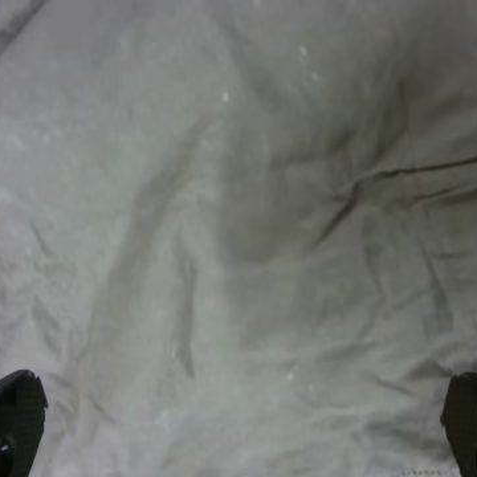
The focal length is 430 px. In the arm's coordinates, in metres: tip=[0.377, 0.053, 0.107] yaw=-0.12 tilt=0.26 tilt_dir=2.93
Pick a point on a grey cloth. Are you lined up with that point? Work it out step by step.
Grey cloth: at (261, 213)
Spot straight below the gripper: (311, 217)
Error right in the image: about -0.024 m
Error up in the image: about -0.002 m
Image right, in the arm's axes = (cos(yaw), sin(yaw)) = (cos(-0.12), sin(-0.12)) = (0.993, -0.120)
Image up, in the arm's axes = (-sin(yaw), cos(yaw)) = (0.120, 0.993)
Move = error right * image right + error up * image up = -0.024 * (0.993, -0.120) + (-0.002) * (0.120, 0.993) = (-0.024, 0.001) m
Goal = tip + move = (0.377, 0.053) + (-0.024, 0.001) = (0.353, 0.054) m
Distance to move = sqrt((-0.024)^2 + 0.001^2) = 0.024 m
Lined up (within 0.02 m)? 0.024 >= 0.02, so no
